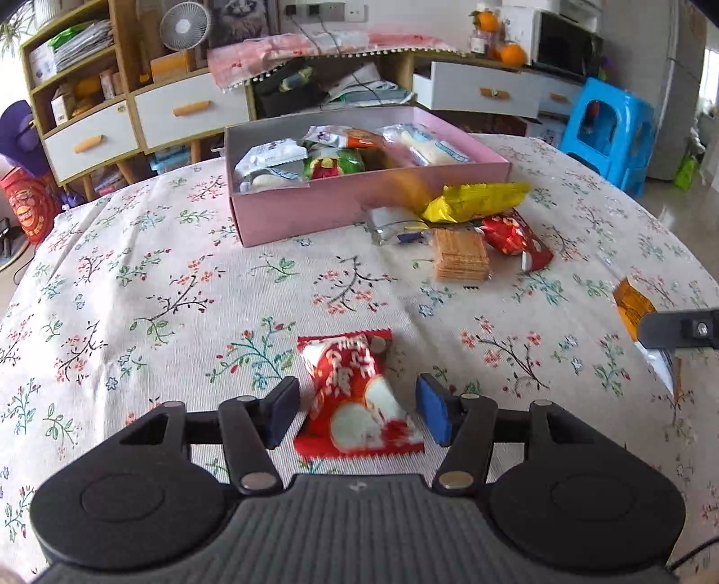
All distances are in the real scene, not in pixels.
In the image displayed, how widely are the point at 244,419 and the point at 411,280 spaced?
6.17 inches

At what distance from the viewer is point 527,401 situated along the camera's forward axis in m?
0.159

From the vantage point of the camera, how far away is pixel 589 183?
35.7 centimetres

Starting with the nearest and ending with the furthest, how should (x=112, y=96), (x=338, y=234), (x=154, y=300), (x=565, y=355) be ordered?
(x=565, y=355)
(x=154, y=300)
(x=338, y=234)
(x=112, y=96)

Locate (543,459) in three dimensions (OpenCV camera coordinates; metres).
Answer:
(0.043, 0.035, 0.062)

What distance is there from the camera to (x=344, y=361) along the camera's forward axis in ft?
0.459

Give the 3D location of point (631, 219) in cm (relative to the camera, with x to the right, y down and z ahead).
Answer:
(33.9, -10.6, 29.8)

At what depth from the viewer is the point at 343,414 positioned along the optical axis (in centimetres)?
12.7

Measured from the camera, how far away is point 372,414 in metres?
0.127

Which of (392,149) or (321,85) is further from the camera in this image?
(321,85)

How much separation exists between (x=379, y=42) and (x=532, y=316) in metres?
1.083

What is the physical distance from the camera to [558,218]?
0.288m

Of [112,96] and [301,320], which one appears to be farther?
[112,96]

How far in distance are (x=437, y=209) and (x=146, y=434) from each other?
229 mm

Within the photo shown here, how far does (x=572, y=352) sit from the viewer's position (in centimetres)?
17.8

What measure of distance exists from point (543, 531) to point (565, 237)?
29.6 centimetres

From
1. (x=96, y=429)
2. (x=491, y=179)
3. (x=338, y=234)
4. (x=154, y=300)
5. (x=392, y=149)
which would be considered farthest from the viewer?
(x=392, y=149)

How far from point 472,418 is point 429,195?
21.9 cm

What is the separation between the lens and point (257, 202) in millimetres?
219

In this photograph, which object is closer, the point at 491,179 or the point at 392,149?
the point at 491,179

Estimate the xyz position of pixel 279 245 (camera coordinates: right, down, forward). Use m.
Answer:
(-0.057, -0.044, 0.243)

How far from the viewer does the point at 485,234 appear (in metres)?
0.236

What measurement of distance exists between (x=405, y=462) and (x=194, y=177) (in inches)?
14.24
